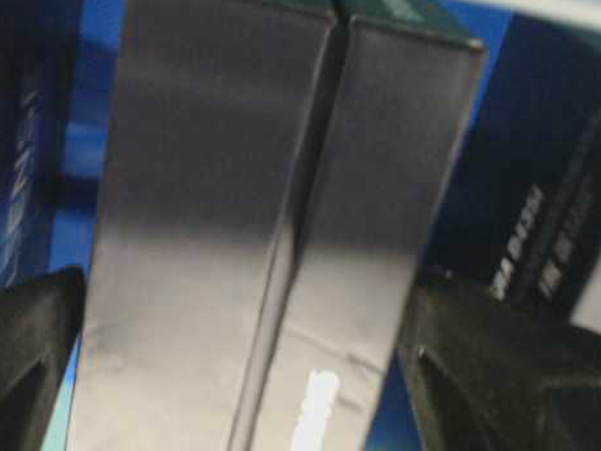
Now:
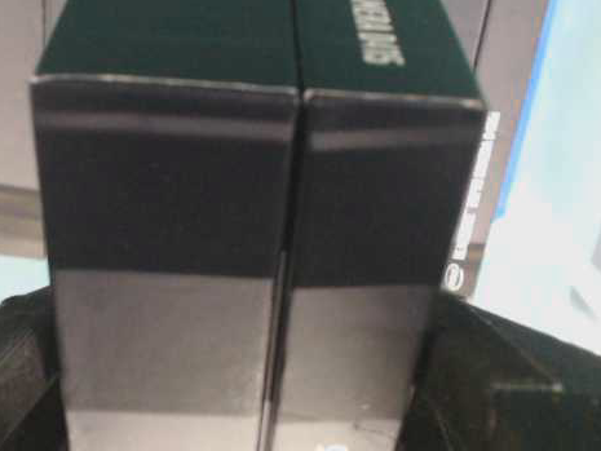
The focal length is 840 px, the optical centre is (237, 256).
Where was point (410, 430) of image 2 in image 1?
on the gripper
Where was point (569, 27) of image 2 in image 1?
out of view
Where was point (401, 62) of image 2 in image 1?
moved
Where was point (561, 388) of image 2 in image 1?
on the gripper
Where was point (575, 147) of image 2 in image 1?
out of view
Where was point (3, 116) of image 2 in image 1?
out of view
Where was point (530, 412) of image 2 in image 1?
on the gripper
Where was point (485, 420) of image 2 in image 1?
on the gripper
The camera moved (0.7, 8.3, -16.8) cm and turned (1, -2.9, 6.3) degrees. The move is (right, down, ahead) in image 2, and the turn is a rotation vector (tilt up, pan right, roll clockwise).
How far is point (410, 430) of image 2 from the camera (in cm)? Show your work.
In image 1: it moves with the camera, so can't triangulate
Depth by eye ≈ 12.8 cm
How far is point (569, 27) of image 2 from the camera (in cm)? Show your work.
In image 1: out of view, so can't triangulate
Depth by eye ≈ 37.6 cm
